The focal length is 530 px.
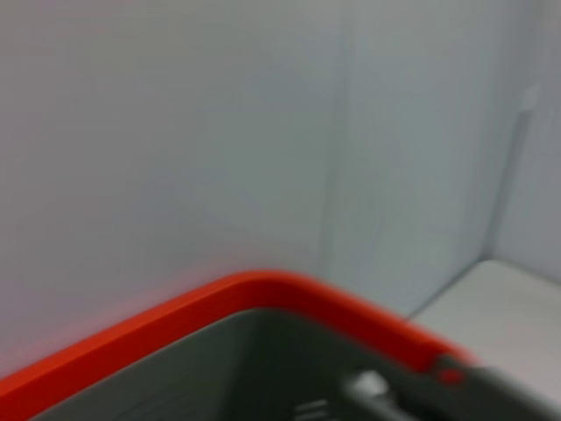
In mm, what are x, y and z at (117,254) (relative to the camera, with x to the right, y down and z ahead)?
(-77, 20, 263)

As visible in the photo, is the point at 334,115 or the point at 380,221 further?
the point at 380,221

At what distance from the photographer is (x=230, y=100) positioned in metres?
0.282

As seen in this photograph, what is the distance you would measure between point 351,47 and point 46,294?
9.19 inches

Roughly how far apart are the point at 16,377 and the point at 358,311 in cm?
17.7

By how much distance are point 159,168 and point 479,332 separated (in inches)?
18.32

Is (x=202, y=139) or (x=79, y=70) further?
(x=202, y=139)

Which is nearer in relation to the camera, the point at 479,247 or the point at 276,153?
the point at 276,153

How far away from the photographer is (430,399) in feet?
0.950

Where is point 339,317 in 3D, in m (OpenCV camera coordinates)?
(0.038, 0.061, 0.312)

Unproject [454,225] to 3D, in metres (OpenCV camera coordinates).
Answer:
(0.205, 0.013, 0.614)

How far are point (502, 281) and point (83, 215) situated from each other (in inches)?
23.42

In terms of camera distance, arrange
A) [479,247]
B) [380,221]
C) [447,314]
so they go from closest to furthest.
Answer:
[380,221] → [447,314] → [479,247]

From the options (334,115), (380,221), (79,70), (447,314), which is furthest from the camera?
(447,314)

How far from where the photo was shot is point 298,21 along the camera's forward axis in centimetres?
30.1

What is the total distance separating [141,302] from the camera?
0.286 meters

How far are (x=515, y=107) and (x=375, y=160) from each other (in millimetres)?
309

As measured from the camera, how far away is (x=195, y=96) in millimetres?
265

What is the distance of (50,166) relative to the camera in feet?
0.730

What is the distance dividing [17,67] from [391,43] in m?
0.262

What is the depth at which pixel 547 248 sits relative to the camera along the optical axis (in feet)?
2.291

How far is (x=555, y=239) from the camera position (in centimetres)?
68.9

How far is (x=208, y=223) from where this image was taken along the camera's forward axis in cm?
30.2
